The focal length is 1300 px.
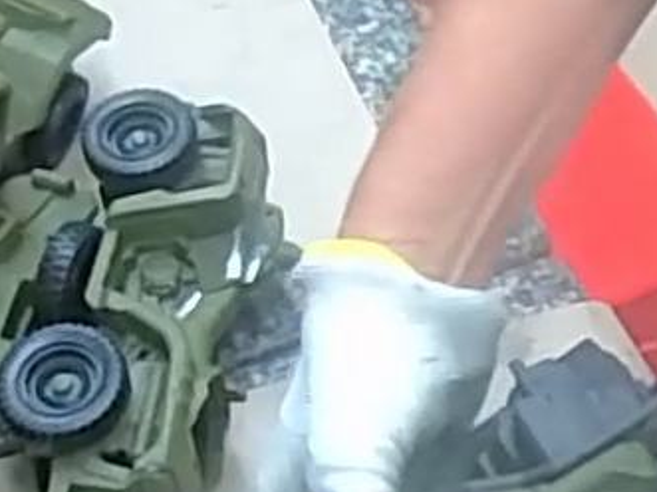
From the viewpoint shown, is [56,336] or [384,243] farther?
[56,336]

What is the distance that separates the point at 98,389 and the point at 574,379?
17.3 cm

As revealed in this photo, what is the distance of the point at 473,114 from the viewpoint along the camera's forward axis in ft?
1.257

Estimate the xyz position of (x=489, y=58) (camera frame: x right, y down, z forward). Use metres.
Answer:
(0.047, -0.054, 0.378)

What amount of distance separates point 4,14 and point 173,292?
0.478ft

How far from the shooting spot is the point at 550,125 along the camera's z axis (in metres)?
0.396

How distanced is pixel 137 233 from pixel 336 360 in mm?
138

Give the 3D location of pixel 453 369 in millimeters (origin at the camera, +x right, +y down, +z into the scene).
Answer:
(38, 38, 399)

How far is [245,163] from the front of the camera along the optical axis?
506 millimetres

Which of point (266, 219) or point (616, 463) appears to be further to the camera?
point (266, 219)

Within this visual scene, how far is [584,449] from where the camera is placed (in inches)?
13.16

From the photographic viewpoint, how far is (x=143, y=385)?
461 millimetres

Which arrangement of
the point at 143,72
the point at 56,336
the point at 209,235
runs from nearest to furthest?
the point at 56,336, the point at 209,235, the point at 143,72

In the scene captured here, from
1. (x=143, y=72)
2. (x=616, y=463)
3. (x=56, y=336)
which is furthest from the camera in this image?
(x=143, y=72)

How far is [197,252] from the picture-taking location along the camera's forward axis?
0.508 m

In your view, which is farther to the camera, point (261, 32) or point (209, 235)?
point (261, 32)

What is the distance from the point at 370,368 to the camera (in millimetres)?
389

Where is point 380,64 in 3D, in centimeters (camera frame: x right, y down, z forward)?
(2.5, -8.8, 63.3)

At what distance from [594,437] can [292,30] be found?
35.5cm

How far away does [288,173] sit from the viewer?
649 millimetres

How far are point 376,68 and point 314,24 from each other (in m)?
0.040

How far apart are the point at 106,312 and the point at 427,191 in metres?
0.146

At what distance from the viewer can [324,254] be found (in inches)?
15.58
